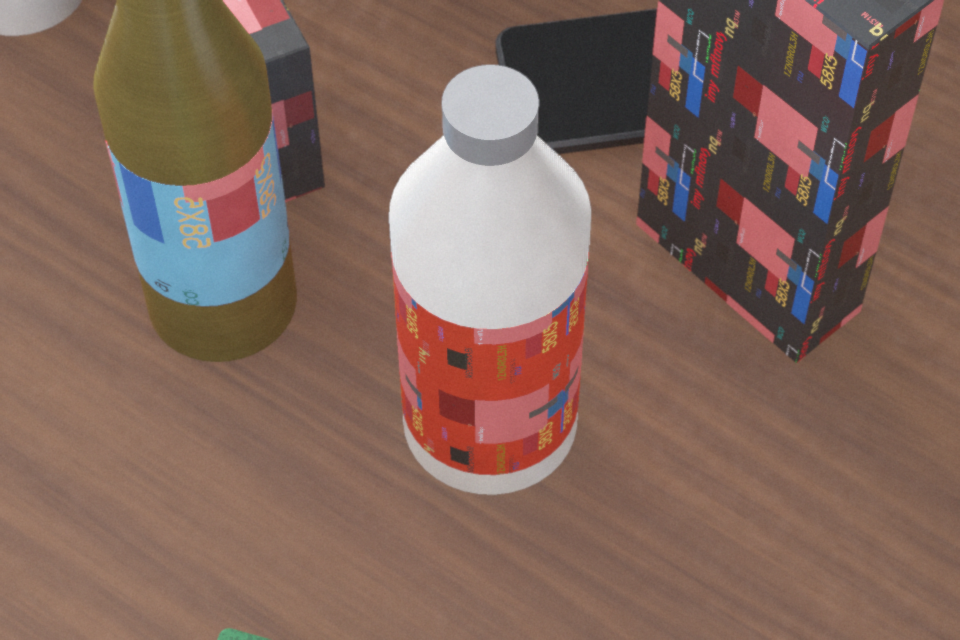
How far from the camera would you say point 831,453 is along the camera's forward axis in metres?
0.799

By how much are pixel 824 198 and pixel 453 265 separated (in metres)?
0.145

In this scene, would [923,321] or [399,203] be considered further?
[923,321]

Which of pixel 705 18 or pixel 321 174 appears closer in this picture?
pixel 705 18

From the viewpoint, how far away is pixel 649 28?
0.907 m

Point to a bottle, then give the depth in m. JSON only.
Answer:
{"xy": [490, 290], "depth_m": 0.677}

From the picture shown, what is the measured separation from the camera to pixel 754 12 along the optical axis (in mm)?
702

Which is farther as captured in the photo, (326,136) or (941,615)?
(326,136)

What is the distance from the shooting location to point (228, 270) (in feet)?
2.536

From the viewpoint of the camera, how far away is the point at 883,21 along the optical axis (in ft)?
2.196

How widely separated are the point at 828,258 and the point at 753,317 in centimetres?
6.6

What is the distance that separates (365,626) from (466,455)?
0.072 m

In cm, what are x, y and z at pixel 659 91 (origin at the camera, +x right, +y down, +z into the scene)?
(6.7, -8.6, 78.1)

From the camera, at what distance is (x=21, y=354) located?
825 millimetres

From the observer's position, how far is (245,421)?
808 millimetres

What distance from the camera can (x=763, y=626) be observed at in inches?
29.89

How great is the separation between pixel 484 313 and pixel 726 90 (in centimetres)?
13.1

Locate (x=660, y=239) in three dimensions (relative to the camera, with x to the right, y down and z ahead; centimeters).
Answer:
(7.3, -3.3, 84.9)
